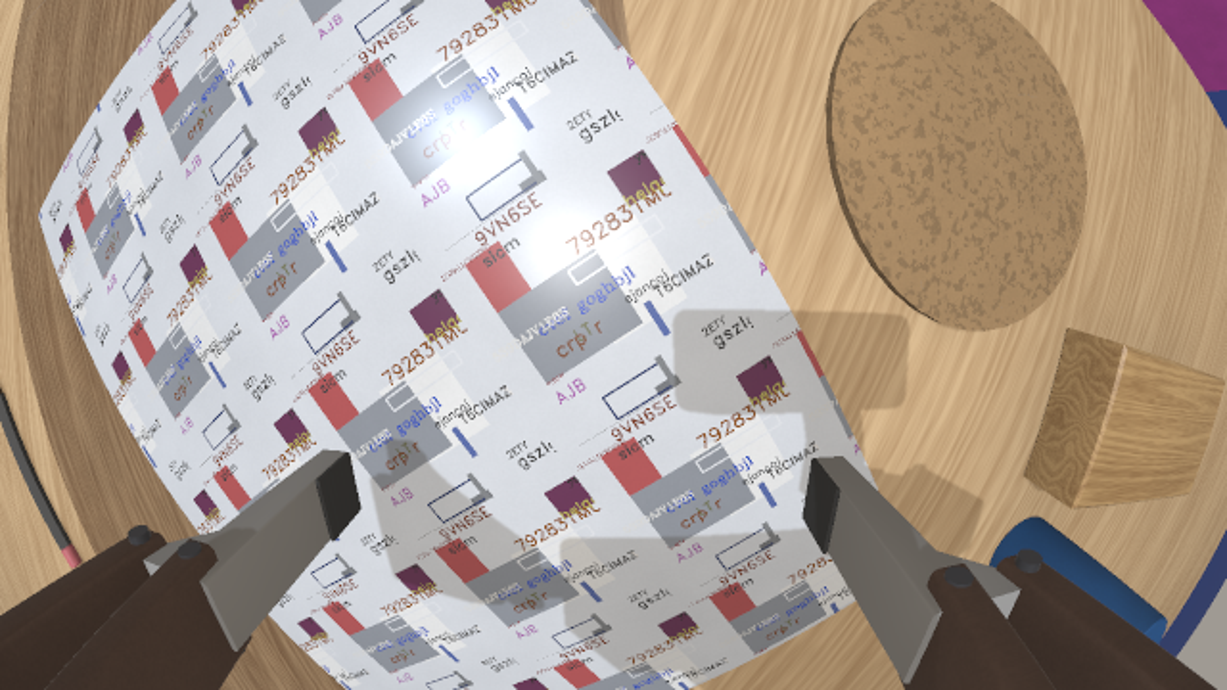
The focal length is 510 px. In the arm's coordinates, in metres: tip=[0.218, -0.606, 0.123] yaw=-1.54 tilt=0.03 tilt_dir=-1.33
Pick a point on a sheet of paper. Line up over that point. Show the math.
Sheet of paper: at (455, 338)
Spot straight below the gripper: (578, 446)
Error right in the image ≈ -0.030 m
Error up in the image ≈ 0.029 m
Image right, in the arm's axes = (cos(yaw), sin(yaw)) = (cos(-1.54), sin(-1.54)) = (0.031, -1.000)
Image up, in the arm's axes = (-sin(yaw), cos(yaw)) = (1.000, 0.031)
Move = error right × image right + error up × image up = -0.030 × (0.031, -1.000) + 0.029 × (1.000, 0.031) = (0.028, 0.031) m
Target = tip + move = (0.218, -0.606) + (0.028, 0.031) = (0.246, -0.575) m
Length of the move = √(0.028² + 0.031²) = 0.042 m
Lined up already (within 0.02 m)? 0.042 ≥ 0.02, so no
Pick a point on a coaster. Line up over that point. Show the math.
Coaster: at (955, 160)
Spot straight below the gripper: (578, 446)
Error right in the image ≈ 0.102 m
Error up in the image ≈ 0.079 m
Image right, in the arm's axes = (cos(yaw), sin(yaw)) = (cos(-1.54), sin(-1.54)) = (0.031, -1.000)
Image up, in the arm's axes = (-sin(yaw), cos(yaw)) = (1.000, 0.031)
Move = error right × image right + error up × image up = 0.102 × (0.031, -1.000) + 0.079 × (1.000, 0.031) = (0.082, -0.100) m
Target = tip + move = (0.218, -0.606) + (0.082, -0.100) = (0.300, -0.706) m
Length of the move = √(0.082² + (-0.100)²) = 0.129 m
Lined up already (within 0.02 m)? 0.129 ≥ 0.02, so no
